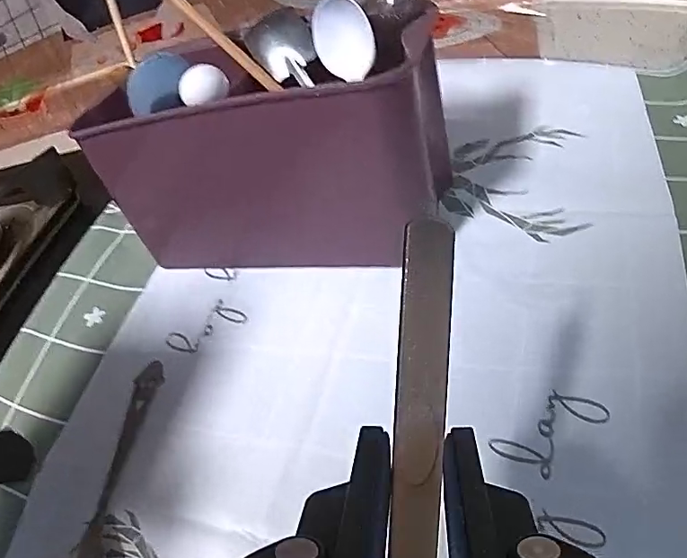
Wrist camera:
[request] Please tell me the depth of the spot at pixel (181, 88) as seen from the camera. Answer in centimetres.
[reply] 23.3 cm
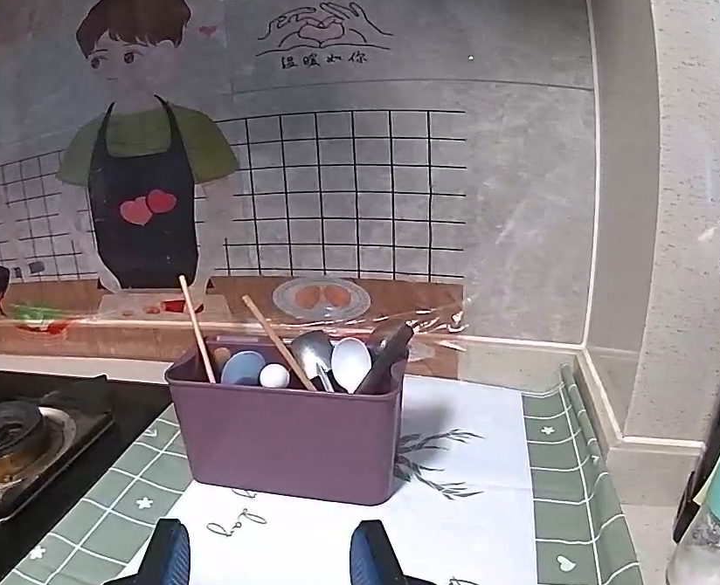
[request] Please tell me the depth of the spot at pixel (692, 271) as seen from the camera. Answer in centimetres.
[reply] 35.9 cm
